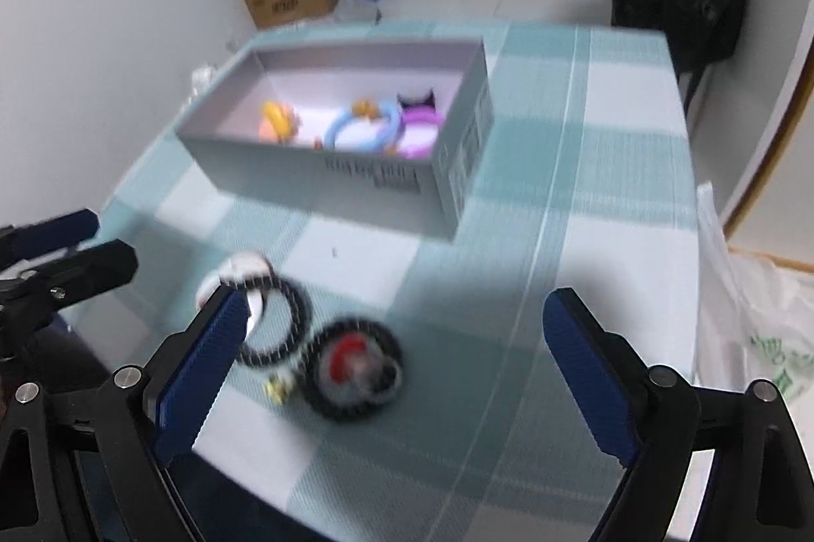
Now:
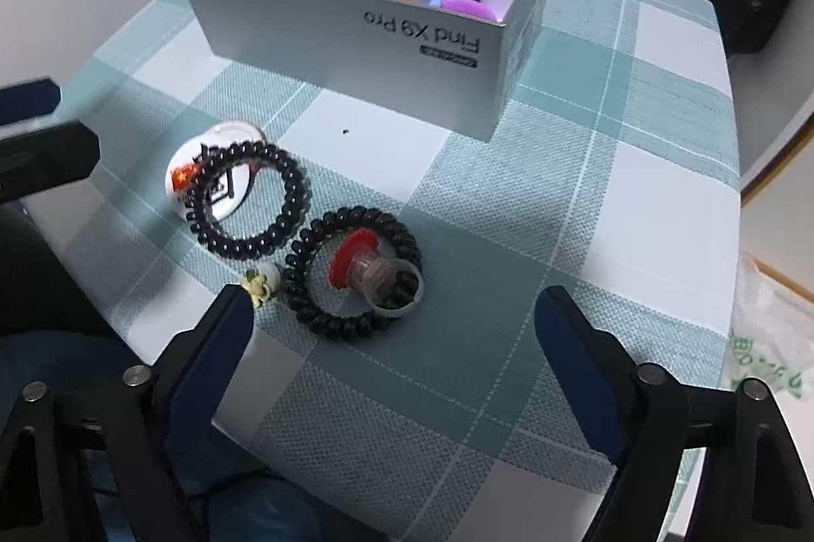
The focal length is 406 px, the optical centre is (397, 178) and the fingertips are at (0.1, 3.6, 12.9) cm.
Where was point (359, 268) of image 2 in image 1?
[352, 366]
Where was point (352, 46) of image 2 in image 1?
[323, 184]
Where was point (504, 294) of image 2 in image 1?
[472, 372]
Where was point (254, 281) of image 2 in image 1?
[276, 384]
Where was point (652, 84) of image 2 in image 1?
[603, 146]
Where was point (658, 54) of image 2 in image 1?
[608, 113]
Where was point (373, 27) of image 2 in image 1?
[334, 171]
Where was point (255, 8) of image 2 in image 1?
[242, 160]
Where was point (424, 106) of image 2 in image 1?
[393, 221]
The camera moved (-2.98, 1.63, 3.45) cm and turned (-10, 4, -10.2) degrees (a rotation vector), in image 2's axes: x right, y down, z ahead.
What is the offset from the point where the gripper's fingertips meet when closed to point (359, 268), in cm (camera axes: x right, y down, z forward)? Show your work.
Same point in image 1: (352, 366)
Lens distortion: too large to triangulate
Depth ≈ 13.2 cm
Right of the camera = (x - centre x) * depth / focal length = (359 - 397) * 13.2 / 406 = -1.2 cm
Down from the camera = (y - centre y) * depth / focal length = (268 - 178) * 13.2 / 406 = 2.9 cm
From the fingertips = (right, down, depth) - fingertips = (-1.2, 2.9, 13.2) - (0.1, 3.6, 12.9) = (-1.3, -0.7, 0.3) cm
Would the fingertips close on that exact spot? yes
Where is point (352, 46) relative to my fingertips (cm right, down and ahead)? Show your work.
Same point in image 1: (323, 184)
Lens distortion: small
With the camera's turn undone = (323, 184) rotated by (10, -4, 10.2) degrees = (298, 96)
Parallax in x = 298 - 352 = -54 px
Pixels from centre = 298 - 397 = -99 px
Depth = (focal length * move right - pixels from centre * move ahead) / parallax = (406 * (-2.98) - (-99) * 3.45) / (-54) = (-1209.88 - (-341.55)) / (-54) = -868.33 / (-54) = 16.1 cm
Right of the camera ≈ -1.9 cm
Down from the camera ≈ -5.5 cm
From the fingertips = (right, down, depth) - fingertips = (-1.9, -5.5, 16.1) - (0.1, 3.6, 12.9) = (-2.0, -9.1, 3.2) cm
Would the fingertips close on that exact spot? no
